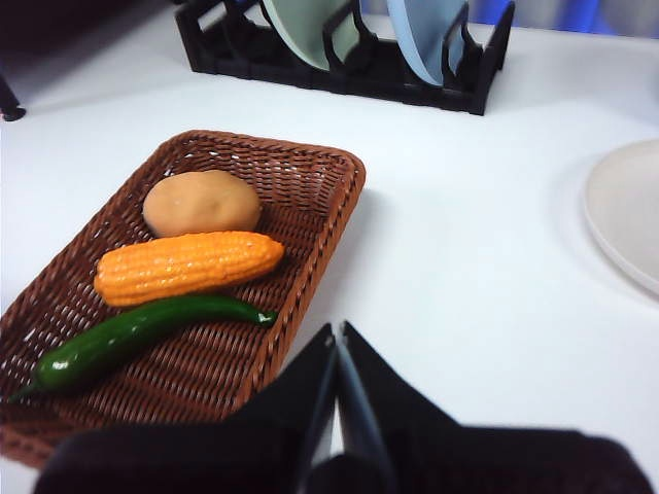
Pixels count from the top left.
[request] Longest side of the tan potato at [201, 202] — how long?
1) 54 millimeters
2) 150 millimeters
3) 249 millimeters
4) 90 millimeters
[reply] 4)
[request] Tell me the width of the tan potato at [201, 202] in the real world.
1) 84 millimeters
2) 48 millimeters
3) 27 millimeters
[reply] 2)
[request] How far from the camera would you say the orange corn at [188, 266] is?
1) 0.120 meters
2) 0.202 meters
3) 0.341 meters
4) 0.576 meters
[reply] 3)
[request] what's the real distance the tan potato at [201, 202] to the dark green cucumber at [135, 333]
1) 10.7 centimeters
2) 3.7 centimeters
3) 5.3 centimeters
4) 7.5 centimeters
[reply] 1)
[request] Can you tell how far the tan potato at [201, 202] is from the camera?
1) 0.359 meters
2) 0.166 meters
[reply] 1)
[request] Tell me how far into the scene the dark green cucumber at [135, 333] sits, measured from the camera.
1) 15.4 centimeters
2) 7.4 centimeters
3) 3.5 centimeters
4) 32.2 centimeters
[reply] 4)
